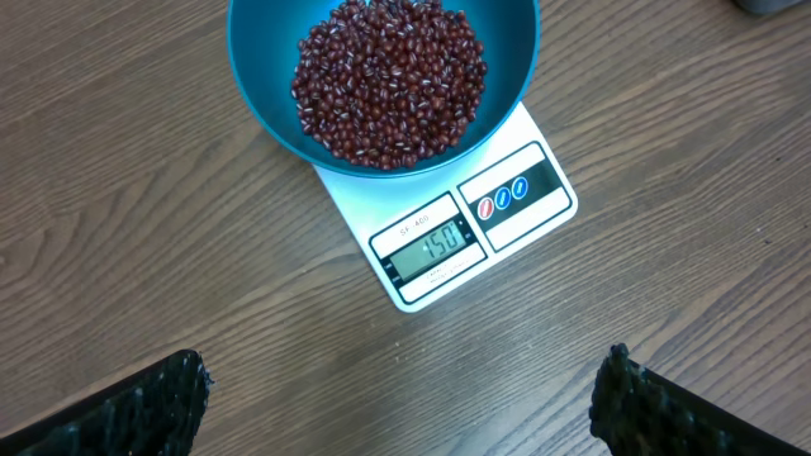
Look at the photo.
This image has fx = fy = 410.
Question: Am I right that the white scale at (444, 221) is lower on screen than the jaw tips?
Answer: no

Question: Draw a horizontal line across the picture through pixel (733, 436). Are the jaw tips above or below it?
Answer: above

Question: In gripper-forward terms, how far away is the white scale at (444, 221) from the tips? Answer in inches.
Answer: 7.6

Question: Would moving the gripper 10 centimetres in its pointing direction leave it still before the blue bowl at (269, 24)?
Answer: yes

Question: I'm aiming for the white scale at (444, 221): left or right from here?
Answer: right

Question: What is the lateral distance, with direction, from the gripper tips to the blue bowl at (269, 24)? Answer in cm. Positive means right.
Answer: -8.3

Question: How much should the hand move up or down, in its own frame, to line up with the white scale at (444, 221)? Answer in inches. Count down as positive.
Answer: 2.0

